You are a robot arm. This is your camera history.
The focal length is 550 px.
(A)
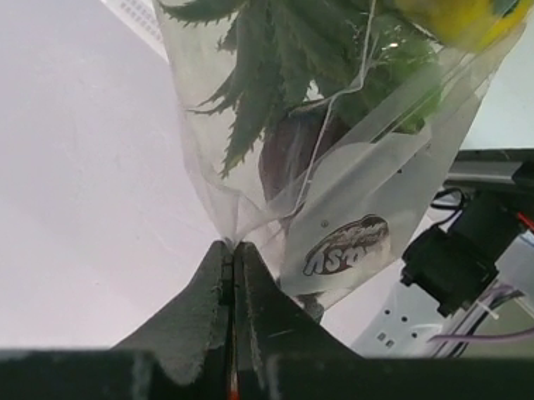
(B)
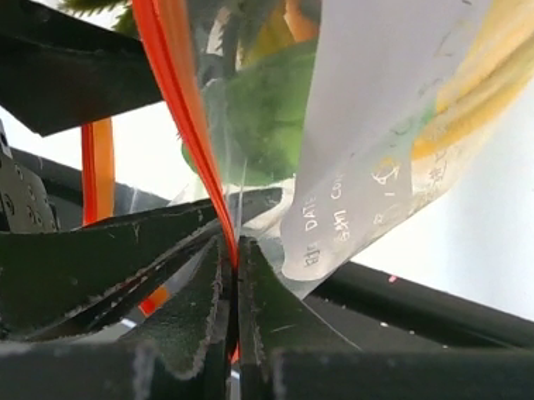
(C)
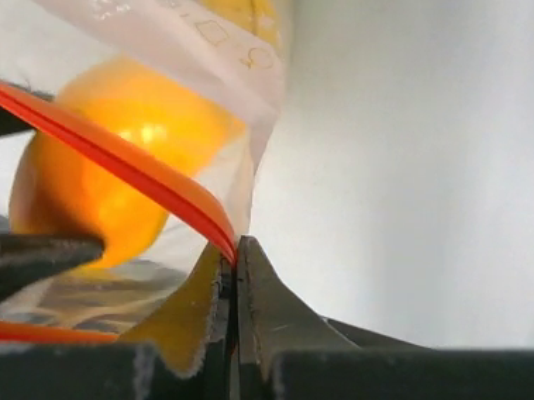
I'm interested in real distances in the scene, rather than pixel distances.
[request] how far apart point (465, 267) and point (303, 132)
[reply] Around 13.5 centimetres
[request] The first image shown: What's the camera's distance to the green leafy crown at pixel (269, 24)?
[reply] Around 12.7 centimetres
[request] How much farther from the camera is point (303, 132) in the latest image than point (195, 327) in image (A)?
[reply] 28.7 centimetres
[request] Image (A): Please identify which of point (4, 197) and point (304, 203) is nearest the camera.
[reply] Point (304, 203)
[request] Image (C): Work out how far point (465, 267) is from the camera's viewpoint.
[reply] Around 35.7 centimetres
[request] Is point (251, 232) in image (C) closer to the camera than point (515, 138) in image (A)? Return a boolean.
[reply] True
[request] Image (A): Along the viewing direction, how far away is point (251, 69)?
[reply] Around 12.9 centimetres
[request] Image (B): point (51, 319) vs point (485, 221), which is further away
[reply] Point (485, 221)
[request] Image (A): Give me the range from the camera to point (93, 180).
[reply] Around 87.4 centimetres
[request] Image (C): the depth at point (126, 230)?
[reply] Around 21.0 centimetres
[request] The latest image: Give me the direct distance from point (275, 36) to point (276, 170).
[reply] Around 9.4 centimetres
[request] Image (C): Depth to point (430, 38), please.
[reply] Around 31.7 centimetres
